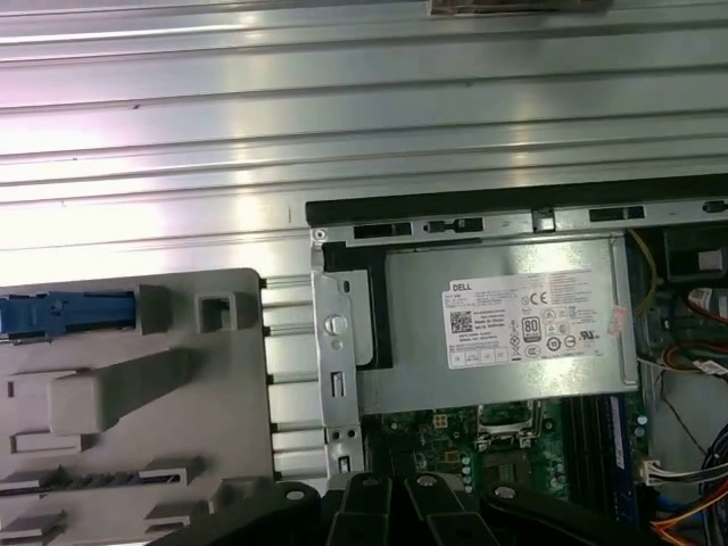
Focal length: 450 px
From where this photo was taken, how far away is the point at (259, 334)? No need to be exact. 0.37 metres
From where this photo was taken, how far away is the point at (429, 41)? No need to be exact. 0.39 metres
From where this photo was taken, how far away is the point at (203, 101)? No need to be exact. 0.38 metres
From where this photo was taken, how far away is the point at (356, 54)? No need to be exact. 0.39 metres
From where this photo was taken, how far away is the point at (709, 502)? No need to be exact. 0.31 metres
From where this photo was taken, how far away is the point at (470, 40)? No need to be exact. 0.39 metres
